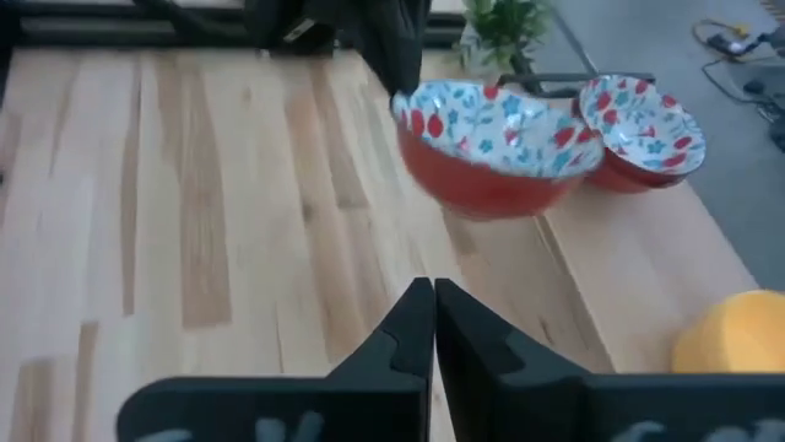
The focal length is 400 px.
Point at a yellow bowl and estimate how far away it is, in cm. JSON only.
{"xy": [731, 344], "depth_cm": 26.9}
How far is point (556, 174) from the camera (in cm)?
19.3
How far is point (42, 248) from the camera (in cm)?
39.8
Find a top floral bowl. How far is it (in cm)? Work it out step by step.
Pixel: (653, 135)
Edge pixels: (591, 82), (688, 172)
Size in the image = √((688 - 591)² + (172 - 82)²) = 132 px
Physical size ≈ 11.6 cm
Distance = focal length × physical size / size in the image = 400 × 11.6 / 132 = 35.2 cm
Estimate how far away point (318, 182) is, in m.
0.51
